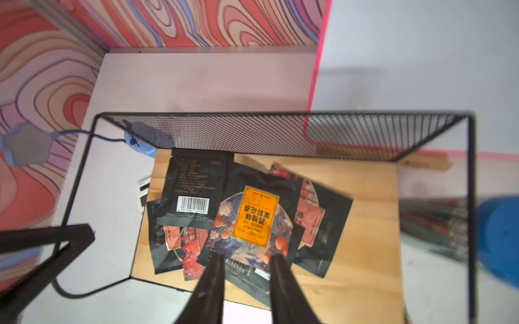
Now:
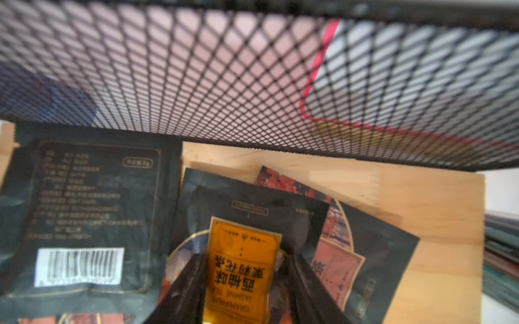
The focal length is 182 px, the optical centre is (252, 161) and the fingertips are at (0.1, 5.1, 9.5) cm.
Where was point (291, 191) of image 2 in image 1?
[286, 176]
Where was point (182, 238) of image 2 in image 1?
[229, 195]
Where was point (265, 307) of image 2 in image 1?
[269, 232]
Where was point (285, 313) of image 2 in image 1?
[278, 236]
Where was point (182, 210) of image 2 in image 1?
[231, 183]
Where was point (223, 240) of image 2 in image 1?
[251, 196]
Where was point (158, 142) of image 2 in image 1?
[223, 154]
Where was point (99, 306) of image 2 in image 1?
[198, 223]
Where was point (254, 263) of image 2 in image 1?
[265, 209]
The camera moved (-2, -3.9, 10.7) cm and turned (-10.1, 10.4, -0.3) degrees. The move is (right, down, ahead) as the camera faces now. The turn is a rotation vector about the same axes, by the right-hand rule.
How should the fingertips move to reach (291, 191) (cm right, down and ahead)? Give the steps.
Match in image 1: (286, 176)
Lens distortion: small
Corrected for the turn = (286, 176) rotated by (10.1, -10.4, 0.3) degrees = (253, 144)
Disparity in y = 144 − 191 = -47 px
Pixels from centre = 144 − 161 = -17 px
Depth = (focal length × move down − pixels from centre × move ahead) ÷ disparity = (182 × (-3.9) − (-17) × 10.7) ÷ (-47) = (-709.8 − (-181.9)) ÷ (-47) = -527.9 ÷ (-47) = 11.2 cm
Right of the camera = (x − centre x) × depth ÷ focal length = (291 − 252) × 11.2 ÷ 182 = 2.4 cm
Down from the camera = (y − centre y) × depth ÷ focal length = (191 − 161) × 11.2 ÷ 182 = 1.8 cm
Offset = (right, down, depth) − fingertips = (2.4, 1.8, 11.2) − (0.1, 5.1, 9.5) = (2.3, -3.3, 1.7) cm
Would closing now pinch that exact spot? no
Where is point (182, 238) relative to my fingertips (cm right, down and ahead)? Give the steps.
Match in image 1: (229, 195)
Lens distortion: small
Corrected for the turn = (229, 195) rotated by (10.1, -10.4, 0.3) degrees = (195, 163)
Disparity in y = 163 − 238 = -75 px
Pixels from centre = 163 − 161 = 2 px
Depth = (focal length × move down − pixels from centre × move ahead) ÷ disparity = (182 × (-3.9) − 2 × 10.7) ÷ (-75) = (-709.8 − 21.4) ÷ (-75) = -731.2 ÷ (-75) = 9.7 cm
Right of the camera ≈ -3.8 cm
Down from the camera ≈ 3.8 cm
Offset = (right, down, depth) − fingertips = (-3.8, 3.8, 9.7) − (0.1, 5.1, 9.5) = (-3.9, -1.3, 0.2) cm
Would closing now pinch that exact spot? maybe
